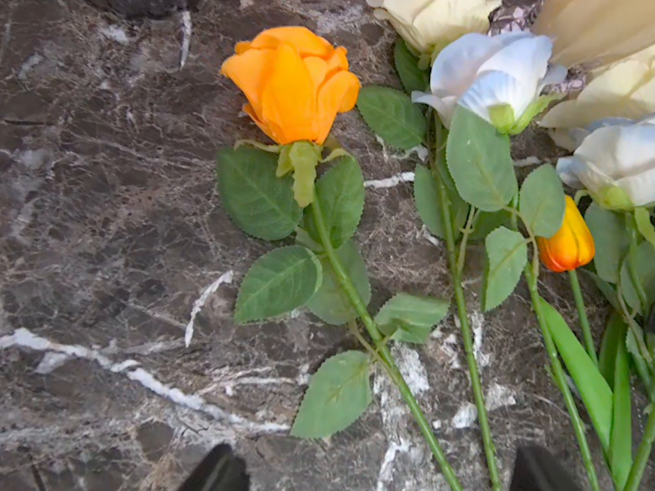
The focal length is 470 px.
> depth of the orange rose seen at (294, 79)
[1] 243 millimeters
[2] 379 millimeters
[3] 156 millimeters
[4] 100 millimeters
1
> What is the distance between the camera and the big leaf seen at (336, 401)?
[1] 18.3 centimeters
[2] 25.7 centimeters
2
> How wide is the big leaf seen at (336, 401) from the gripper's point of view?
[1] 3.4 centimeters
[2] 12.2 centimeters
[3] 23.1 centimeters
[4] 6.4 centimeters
1
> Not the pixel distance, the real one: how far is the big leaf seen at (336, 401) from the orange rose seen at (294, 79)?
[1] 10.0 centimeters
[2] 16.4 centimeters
2
